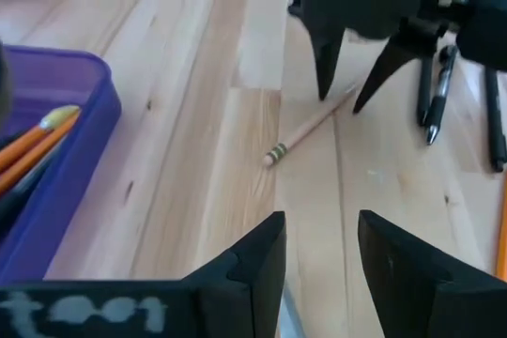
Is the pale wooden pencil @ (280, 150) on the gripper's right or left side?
The pale wooden pencil @ (280, 150)? left.
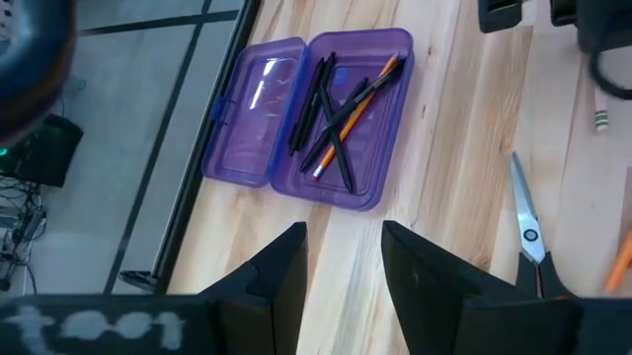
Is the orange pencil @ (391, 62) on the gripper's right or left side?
The orange pencil @ (391, 62)? right.
